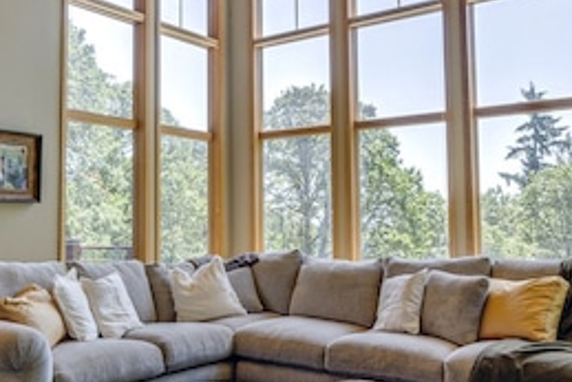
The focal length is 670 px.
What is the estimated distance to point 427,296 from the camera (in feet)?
13.2

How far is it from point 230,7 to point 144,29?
136cm

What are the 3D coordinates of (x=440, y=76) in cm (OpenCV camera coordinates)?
(134, -102, 610)

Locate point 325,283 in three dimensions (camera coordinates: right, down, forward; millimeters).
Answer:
(244, 619, 4537)

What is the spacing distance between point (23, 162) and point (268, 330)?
7.63ft

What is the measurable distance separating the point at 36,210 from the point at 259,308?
189 centimetres

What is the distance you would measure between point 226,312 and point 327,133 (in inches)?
108

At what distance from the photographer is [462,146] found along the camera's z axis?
19.5ft

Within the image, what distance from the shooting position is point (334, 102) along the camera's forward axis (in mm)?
6577

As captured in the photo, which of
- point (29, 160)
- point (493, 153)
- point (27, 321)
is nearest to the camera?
point (27, 321)

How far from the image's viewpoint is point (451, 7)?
6031 millimetres

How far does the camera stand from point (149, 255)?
19.8 ft

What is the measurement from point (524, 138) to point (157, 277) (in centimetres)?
326

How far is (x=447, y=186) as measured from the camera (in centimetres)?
602

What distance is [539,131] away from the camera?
5682mm

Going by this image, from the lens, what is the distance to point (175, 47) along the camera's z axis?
6.61 m

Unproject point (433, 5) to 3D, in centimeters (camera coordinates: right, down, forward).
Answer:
(129, -167, 614)

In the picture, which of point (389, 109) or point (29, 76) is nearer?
point (29, 76)

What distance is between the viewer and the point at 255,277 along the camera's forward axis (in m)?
4.90

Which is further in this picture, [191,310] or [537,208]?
[537,208]

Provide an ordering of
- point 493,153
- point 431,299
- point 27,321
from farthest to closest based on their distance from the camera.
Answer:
point 493,153
point 431,299
point 27,321

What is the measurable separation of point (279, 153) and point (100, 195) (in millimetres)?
1993
